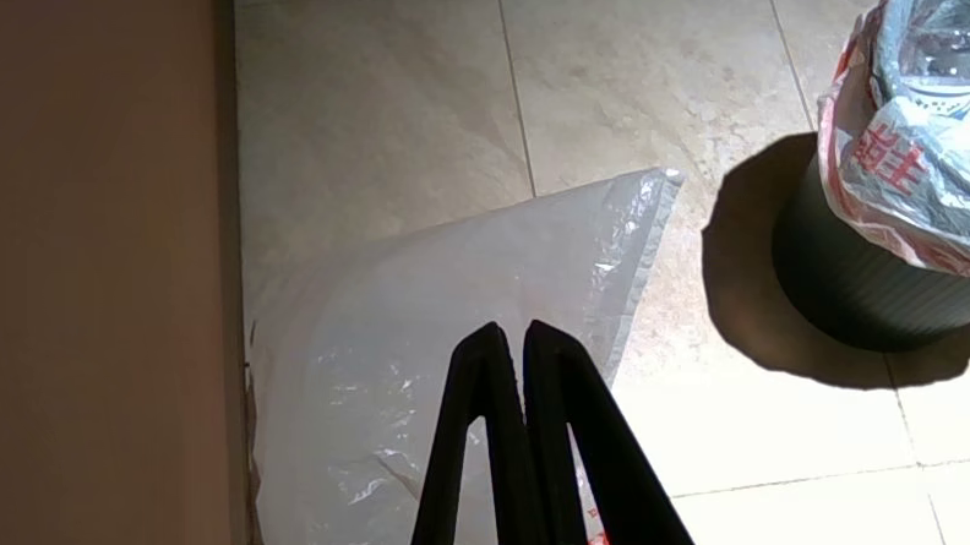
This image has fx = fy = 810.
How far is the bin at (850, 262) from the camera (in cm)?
70.7
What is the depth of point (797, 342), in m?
0.769
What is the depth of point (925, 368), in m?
0.756
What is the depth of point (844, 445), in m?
0.732
